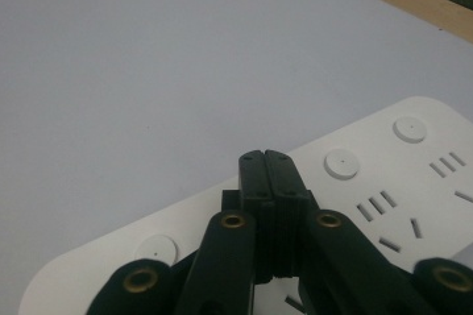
The distance from the camera to the round button seen at (x=343, y=162) is 13cm.
